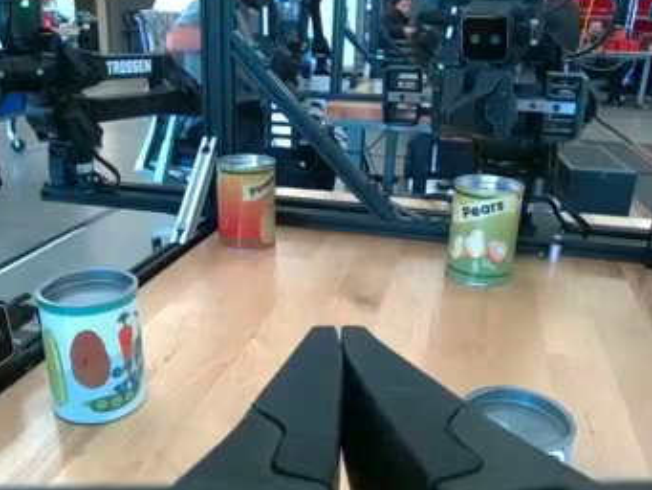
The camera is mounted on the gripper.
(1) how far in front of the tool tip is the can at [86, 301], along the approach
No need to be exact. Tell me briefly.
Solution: 0.28 metres from the fingertips.
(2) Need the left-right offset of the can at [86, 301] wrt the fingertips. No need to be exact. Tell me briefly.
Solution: It's 0.14 metres to the left.
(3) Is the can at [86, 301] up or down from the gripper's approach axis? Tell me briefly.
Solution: It's down.
